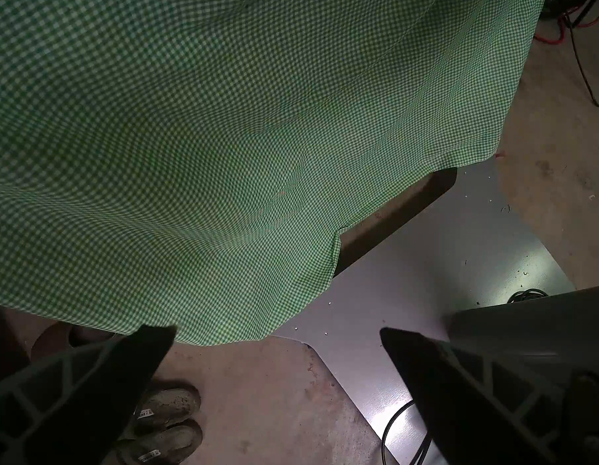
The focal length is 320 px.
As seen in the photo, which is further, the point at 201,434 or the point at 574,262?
the point at 574,262

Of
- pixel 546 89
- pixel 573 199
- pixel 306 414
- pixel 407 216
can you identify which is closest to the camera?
pixel 306 414

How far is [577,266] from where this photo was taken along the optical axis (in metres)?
0.78

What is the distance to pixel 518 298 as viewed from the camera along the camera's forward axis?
648mm

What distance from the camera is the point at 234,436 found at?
24.65 inches

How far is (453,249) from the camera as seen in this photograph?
673 millimetres

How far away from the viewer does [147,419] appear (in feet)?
1.96

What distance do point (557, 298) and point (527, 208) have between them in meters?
0.52

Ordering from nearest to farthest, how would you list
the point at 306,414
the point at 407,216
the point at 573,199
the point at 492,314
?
the point at 492,314 < the point at 306,414 < the point at 407,216 < the point at 573,199

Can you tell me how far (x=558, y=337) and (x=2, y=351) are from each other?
0.94 metres

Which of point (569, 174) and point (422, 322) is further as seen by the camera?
point (569, 174)

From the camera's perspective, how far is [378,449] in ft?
2.06

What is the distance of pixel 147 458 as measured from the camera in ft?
1.89

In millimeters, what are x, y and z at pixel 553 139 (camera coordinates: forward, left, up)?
(888, -756, 279)

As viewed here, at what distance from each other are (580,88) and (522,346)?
1.06 metres

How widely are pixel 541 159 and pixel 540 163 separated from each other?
15 mm

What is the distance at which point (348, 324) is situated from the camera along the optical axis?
619mm

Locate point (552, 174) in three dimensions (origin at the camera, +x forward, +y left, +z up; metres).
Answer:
(0.854, -0.717, 0.168)

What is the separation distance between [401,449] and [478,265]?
397mm

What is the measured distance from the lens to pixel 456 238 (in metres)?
0.68

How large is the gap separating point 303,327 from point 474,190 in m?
0.48

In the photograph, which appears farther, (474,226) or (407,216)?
(407,216)

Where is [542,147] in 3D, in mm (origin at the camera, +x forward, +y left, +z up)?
(877, -704, 249)
